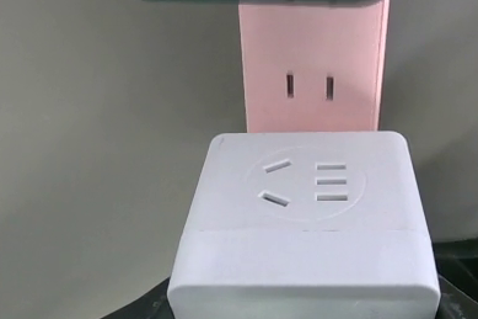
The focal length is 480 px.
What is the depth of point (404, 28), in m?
0.222
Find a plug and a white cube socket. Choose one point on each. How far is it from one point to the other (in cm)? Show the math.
Plug: pixel (313, 70), depth ≈ 16.6 cm
White cube socket: pixel (304, 274), depth ≈ 10.4 cm
Gap across the image ≈ 6.2 cm
Depth gap = 16.6 − 10.4 = 6.2 cm
Straight-line distance = √(gap across the image² + depth gap²) = √(6.2² + 6.2²) = 8.8 cm
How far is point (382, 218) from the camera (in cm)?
11.5
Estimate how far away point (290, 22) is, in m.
0.157
